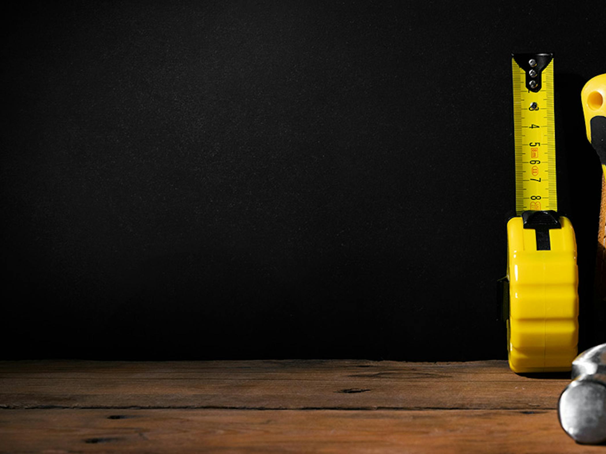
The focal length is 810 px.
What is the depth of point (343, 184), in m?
0.558
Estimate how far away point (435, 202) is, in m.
0.557
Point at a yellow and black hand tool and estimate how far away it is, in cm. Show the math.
Position in the image: (538, 232)
Edges: (531, 54), (544, 371)
Apparent size = √((544 - 531)² + (371 - 54)²) = 317 px
Real size ≈ 18.7 cm
Depth = focal length × real size / apparent size = 810 × 18.7 / 317 = 47.8 cm
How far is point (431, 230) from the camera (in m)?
0.558
